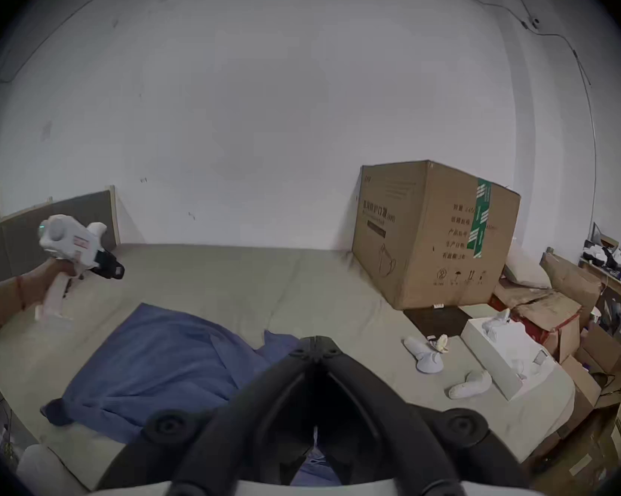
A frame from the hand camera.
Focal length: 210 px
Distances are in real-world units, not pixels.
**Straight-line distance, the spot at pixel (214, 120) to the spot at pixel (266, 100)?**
298 millimeters

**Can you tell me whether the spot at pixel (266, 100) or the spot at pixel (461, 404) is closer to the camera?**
the spot at pixel (461, 404)

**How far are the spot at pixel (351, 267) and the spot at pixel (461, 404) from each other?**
755 millimeters

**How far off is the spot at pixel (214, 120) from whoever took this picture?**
927 millimeters

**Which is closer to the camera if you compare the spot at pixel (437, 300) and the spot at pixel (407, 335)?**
the spot at pixel (407, 335)

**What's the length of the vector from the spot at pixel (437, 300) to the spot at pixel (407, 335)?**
239 millimeters

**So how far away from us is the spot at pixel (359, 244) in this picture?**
1101 millimeters

